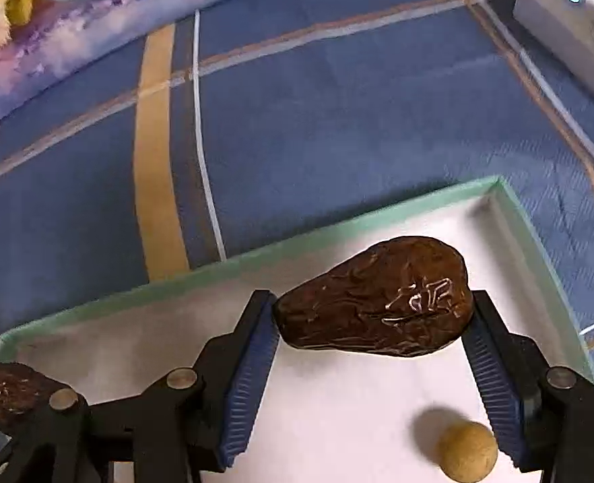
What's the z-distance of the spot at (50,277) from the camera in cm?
23.3 cm.
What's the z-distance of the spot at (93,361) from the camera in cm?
20.8 cm.
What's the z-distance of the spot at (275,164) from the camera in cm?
21.4 cm.
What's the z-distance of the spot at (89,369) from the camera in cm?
20.8 cm.
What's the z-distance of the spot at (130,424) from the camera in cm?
7.2 cm.
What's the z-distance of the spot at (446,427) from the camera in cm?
15.7 cm.
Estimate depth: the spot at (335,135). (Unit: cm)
21.2 cm.
